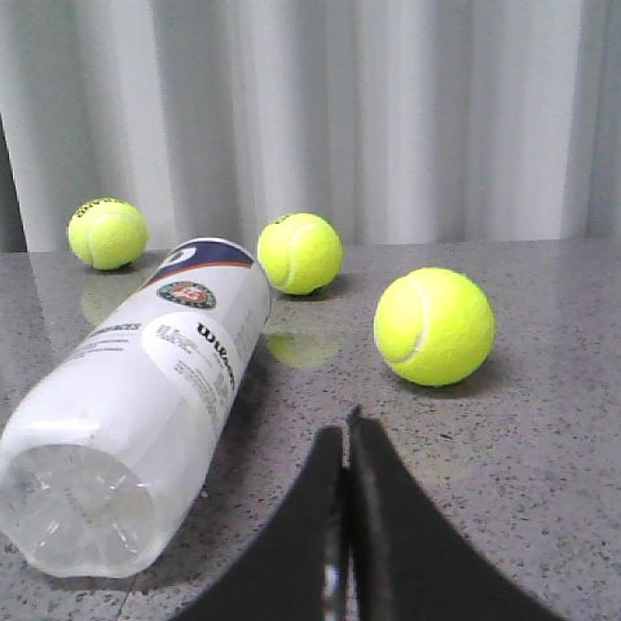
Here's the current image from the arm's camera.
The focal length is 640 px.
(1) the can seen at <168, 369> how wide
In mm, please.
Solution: 66 mm.
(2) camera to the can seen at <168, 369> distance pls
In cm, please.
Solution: 25.0 cm.
